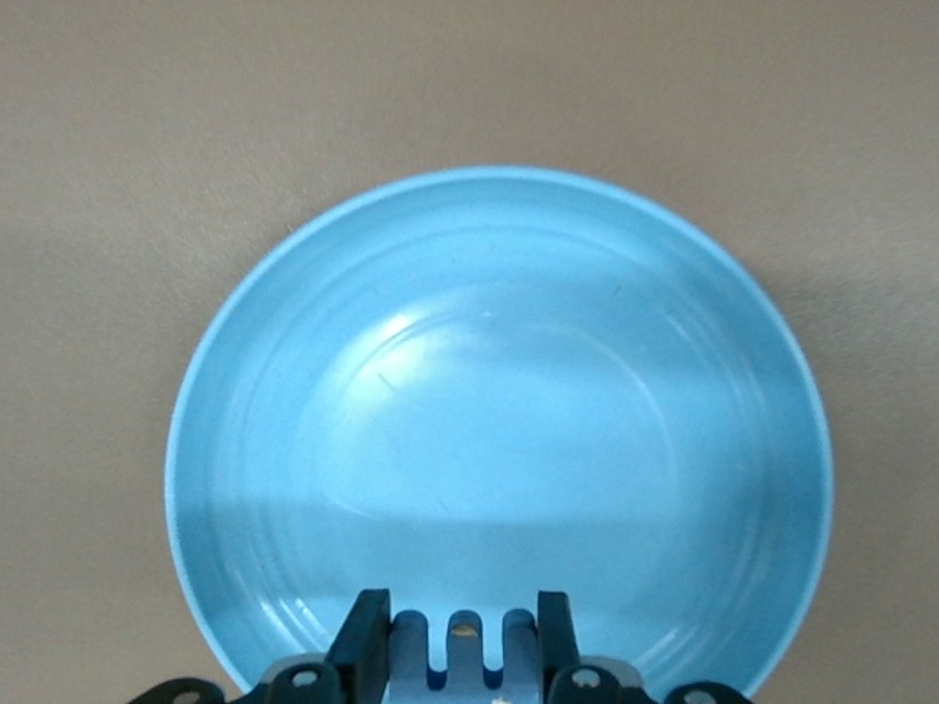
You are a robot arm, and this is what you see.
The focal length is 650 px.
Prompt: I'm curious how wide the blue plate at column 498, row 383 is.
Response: 19.0 centimetres.

